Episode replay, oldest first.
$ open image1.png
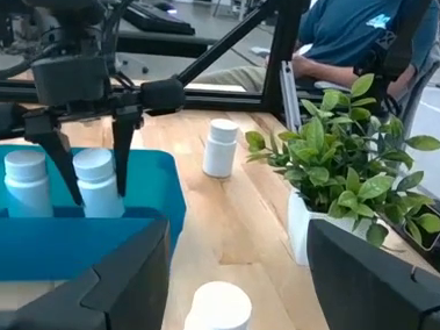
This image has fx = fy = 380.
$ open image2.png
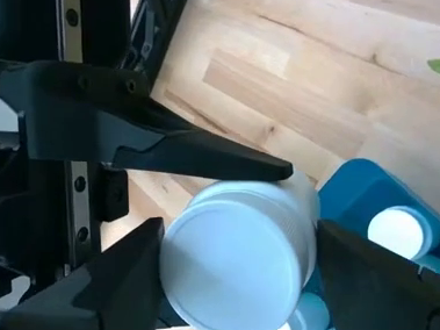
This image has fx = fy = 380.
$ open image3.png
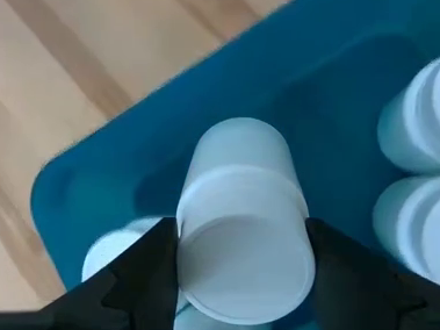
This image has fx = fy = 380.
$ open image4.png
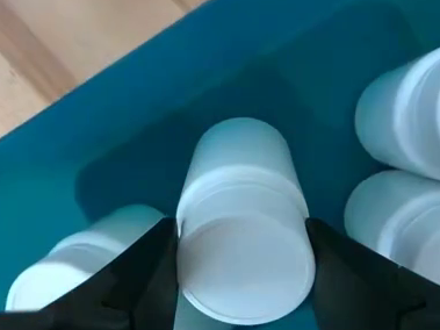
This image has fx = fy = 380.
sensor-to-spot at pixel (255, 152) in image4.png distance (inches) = 4.6
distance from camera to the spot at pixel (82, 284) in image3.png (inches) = 2.6
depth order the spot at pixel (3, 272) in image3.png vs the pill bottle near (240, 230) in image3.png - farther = spot at pixel (3, 272) in image3.png
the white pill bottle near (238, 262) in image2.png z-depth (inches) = 3.6
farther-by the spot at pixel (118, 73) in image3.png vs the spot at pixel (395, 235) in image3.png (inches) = 3.2
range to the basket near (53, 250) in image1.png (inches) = 11.6
